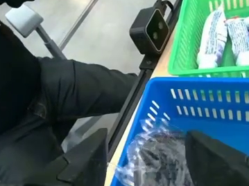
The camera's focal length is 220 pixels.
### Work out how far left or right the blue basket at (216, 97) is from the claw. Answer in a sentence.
For the fingers to line up with the blue basket at (216, 97), the hand should shift 7.0 centimeters to the right.

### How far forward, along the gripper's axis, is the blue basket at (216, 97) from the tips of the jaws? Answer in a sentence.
The approach-axis offset between the TCP and the blue basket at (216, 97) is 8.5 centimeters.

